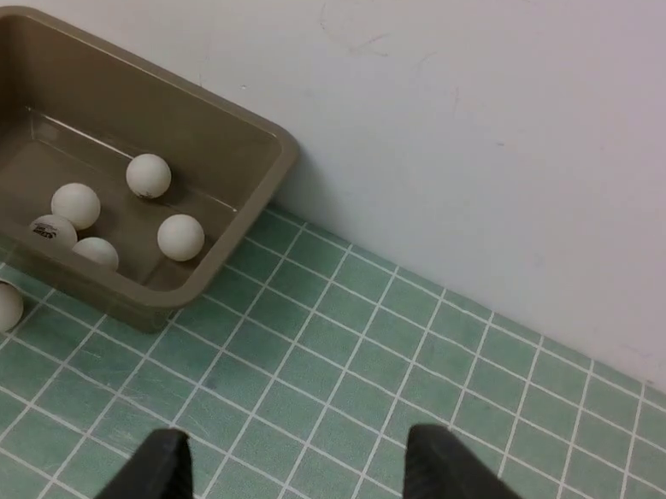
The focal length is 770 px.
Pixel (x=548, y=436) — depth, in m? Roughly 0.652 meters
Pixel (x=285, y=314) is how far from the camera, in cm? Roughly 66.2 centimeters
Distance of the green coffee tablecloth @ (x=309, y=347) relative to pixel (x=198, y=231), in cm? Roughly 13.5 centimeters
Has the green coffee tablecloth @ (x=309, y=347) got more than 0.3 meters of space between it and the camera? Yes
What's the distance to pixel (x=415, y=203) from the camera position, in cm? Roughly 67.9 centimeters
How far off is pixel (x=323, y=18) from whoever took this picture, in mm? Roughly 593 millimeters
